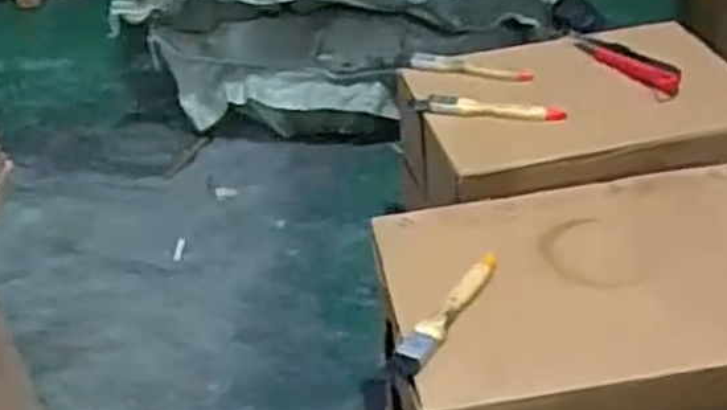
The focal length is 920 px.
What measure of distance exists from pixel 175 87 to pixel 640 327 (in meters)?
0.901

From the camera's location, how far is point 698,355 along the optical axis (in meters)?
0.702

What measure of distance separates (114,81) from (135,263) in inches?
21.92

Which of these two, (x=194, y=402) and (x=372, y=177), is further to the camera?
(x=372, y=177)

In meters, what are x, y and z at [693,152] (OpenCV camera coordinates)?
(0.325, -0.051, 0.908)

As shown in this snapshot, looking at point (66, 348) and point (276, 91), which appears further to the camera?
point (276, 91)

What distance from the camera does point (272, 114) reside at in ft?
4.597

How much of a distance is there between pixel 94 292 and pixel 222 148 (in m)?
0.364

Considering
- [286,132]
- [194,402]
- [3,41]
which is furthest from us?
[3,41]

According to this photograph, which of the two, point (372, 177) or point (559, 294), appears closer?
point (559, 294)

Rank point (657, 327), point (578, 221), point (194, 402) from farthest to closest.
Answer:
point (194, 402), point (578, 221), point (657, 327)

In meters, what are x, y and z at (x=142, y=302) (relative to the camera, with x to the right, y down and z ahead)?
(-0.271, 0.119, 1.124)

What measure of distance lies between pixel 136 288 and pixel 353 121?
17.08 inches

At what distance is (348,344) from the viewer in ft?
3.411

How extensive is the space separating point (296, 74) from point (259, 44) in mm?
76

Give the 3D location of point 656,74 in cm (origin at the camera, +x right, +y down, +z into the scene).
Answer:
(29.9, -13.3, 94.2)

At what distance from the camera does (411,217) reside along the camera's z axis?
0.825 meters

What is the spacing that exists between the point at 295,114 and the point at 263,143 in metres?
0.070

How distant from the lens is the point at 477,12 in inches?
48.69

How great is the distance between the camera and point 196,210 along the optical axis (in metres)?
1.288

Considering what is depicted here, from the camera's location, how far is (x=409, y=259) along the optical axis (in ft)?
2.555

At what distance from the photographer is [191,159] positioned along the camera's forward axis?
4.545ft

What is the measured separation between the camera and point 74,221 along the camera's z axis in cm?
124.0
